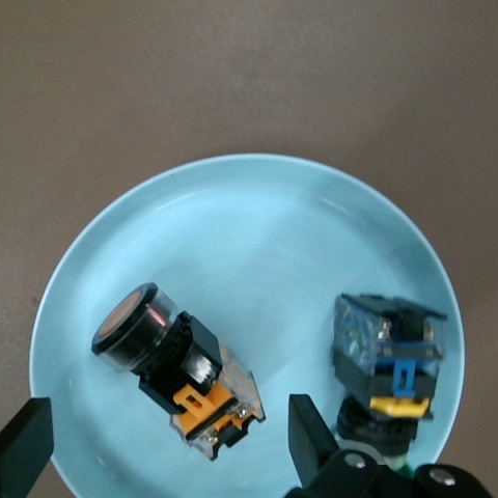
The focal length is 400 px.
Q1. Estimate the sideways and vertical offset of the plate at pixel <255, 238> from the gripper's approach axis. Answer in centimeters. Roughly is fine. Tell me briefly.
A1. Go 4 centimeters to the right and 7 centimeters up.

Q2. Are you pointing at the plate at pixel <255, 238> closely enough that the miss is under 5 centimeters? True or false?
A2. false

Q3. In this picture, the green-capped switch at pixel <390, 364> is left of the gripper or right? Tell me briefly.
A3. I'd say right.

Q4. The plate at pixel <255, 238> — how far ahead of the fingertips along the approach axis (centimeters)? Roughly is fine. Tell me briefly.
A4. Still 2 centimeters.

